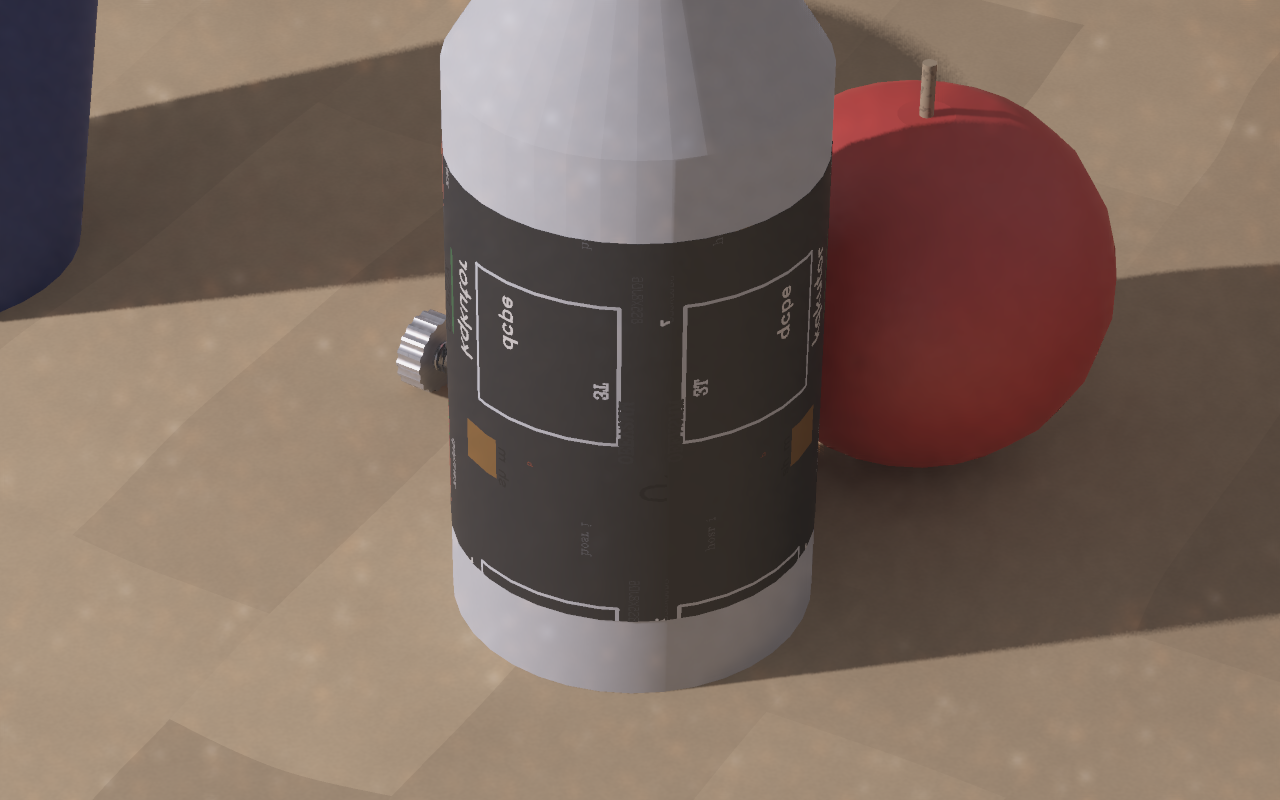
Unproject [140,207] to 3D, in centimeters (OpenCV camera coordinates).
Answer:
(-9.9, -3.8, 70.8)

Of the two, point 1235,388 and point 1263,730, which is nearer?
point 1263,730

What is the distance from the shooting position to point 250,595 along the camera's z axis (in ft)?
1.990

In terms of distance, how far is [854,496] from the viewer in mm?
631

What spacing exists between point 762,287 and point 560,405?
0.037 m

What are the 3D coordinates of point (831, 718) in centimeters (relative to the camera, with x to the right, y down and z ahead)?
(3.1, 5.2, 58.2)

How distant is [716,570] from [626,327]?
51 mm

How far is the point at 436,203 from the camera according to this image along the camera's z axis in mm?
710

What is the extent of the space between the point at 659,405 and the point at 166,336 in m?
0.149

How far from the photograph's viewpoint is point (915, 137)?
608 millimetres

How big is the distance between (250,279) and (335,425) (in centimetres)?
5.2

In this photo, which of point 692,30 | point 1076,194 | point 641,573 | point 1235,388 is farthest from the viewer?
point 1235,388

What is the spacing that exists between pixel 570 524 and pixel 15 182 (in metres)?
0.151

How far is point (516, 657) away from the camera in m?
0.591

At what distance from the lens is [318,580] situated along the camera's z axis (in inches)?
24.02

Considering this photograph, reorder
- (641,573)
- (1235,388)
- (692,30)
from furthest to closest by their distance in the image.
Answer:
(1235,388) → (641,573) → (692,30)

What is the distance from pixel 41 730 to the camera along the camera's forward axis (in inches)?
22.72

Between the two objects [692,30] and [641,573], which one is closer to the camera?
[692,30]

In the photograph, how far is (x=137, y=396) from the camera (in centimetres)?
65.4

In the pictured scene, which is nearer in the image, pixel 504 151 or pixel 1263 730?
pixel 504 151

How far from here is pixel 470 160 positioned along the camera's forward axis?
54.4 centimetres

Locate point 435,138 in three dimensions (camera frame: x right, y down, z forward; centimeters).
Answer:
(-4.2, -5.3, 73.0)

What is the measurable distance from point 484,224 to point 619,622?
0.240 feet
